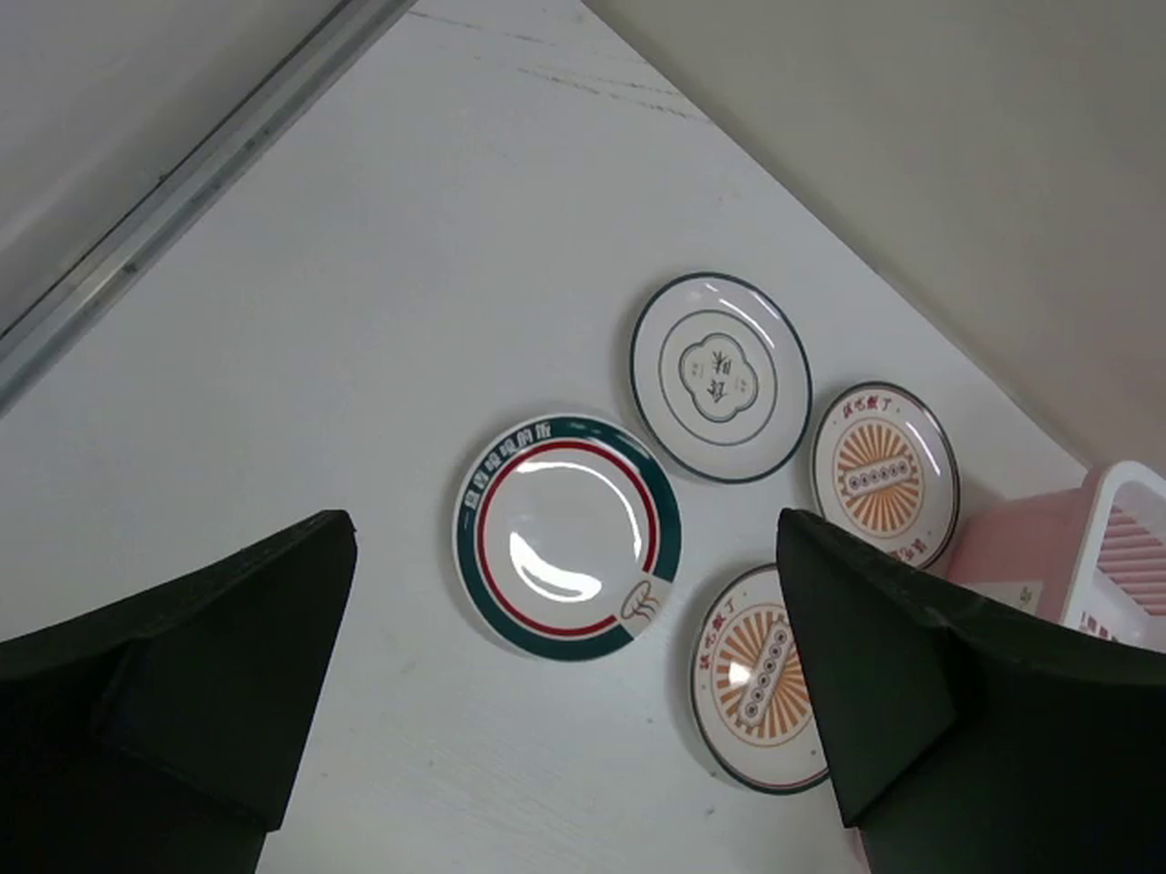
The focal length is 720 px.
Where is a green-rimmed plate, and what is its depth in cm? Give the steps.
Pixel: (569, 514)
Opposite edges: (567, 416), (567, 660)
Apparent size = 660 − 416 = 244 px
Actual size ≈ 17.6 cm
Distance = focal length × actual size ÷ apparent size = 720 × 17.6 ÷ 244 = 51.9 cm
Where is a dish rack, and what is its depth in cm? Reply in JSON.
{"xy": [1075, 556], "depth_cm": 53.9}
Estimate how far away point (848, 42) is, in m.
0.541
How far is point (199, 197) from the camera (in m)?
0.474
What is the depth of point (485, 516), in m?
0.501
